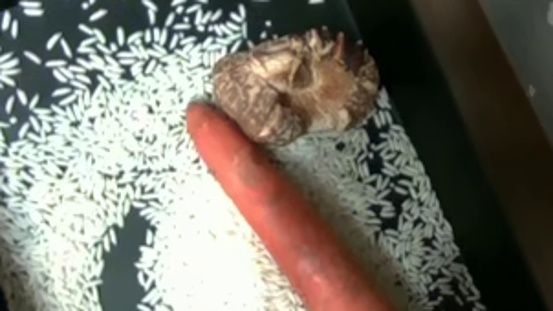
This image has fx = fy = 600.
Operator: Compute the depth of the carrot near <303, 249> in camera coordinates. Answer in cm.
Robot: 22.3 cm
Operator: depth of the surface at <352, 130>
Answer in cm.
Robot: 25.4 cm
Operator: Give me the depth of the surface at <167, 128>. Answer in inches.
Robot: 9.6 in
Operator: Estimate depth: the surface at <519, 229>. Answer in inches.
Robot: 10.3 in
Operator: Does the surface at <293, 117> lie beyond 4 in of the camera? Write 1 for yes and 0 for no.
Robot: 1
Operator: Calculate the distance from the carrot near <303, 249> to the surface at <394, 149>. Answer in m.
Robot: 0.065 m
